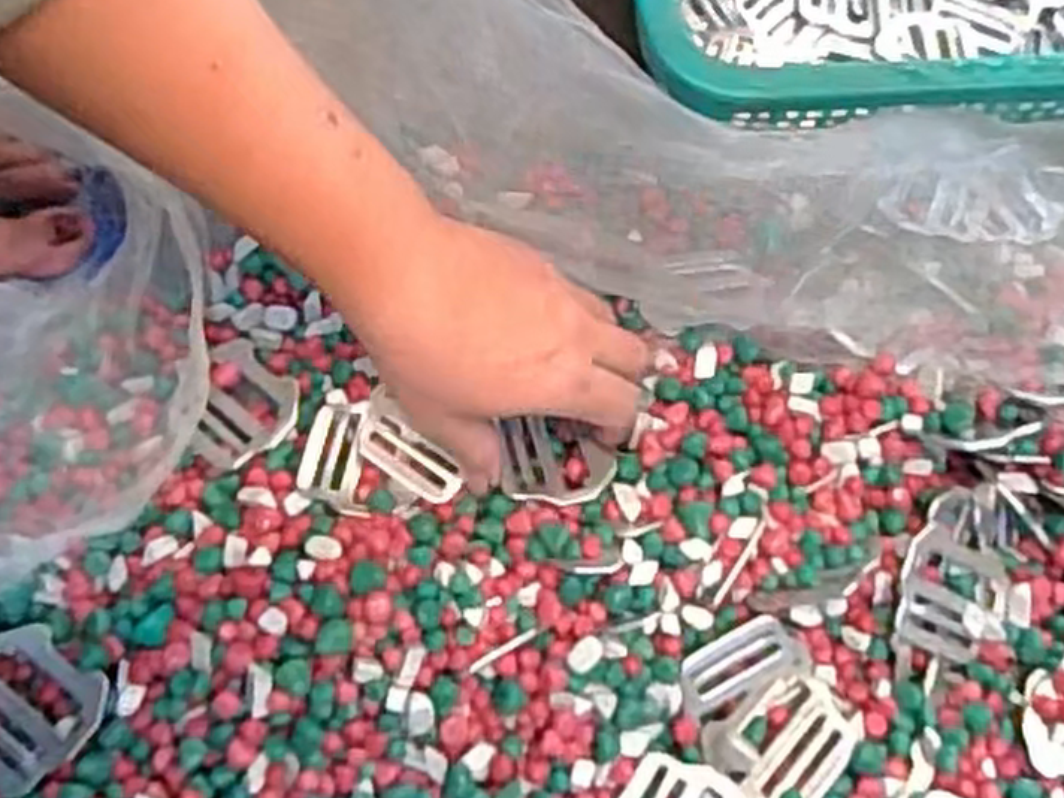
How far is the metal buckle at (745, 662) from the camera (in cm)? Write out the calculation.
Opposite edges: (685, 708), (802, 644)
Actual size ≈ 5.4 cm
Apparent size = √((802 - 685)² + (708 - 644)²) = 133 px
Focal length ≈ 1110 px
Distance = focal length · actual size / apparent size = 1110 · 5.4 / 133 = 45.1 cm
